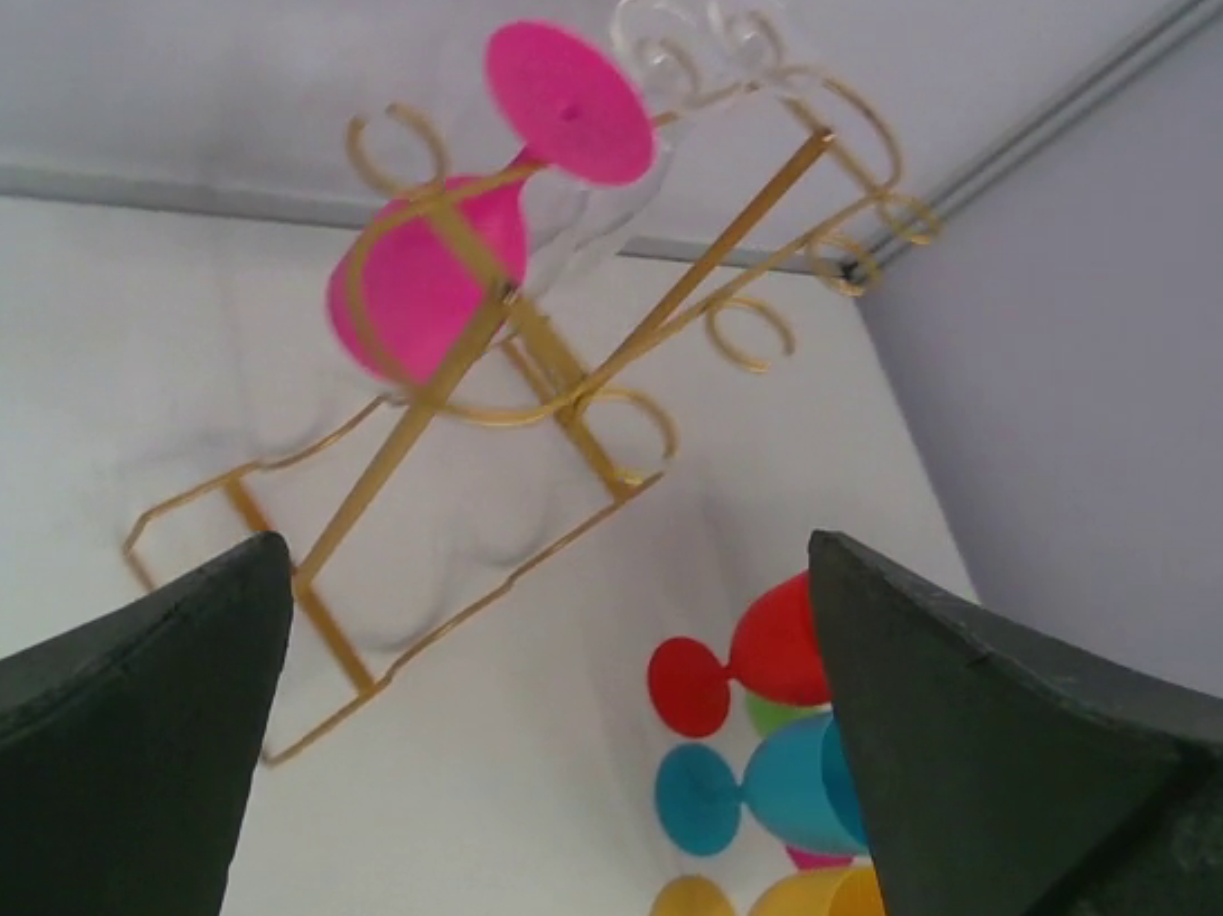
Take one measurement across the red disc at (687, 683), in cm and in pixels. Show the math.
Physical span ≈ 7.1 cm
Opposite edges: (675, 640), (702, 735)
Span in the image = √((702 − 675)² + (735 − 640)²) = 99 px
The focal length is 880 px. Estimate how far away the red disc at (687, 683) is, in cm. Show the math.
Distance from the camera = focal length × physical span / span in the image = 880 × 7.1 / 99 = 63.1 cm
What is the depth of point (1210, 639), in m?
0.746
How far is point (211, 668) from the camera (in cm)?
11.3
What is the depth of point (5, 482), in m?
0.488
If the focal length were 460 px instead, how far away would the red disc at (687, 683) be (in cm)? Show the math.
Distance from the camera = focal length × physical span / span in the image = 460 × 7.1 / 99 = 33.0 cm
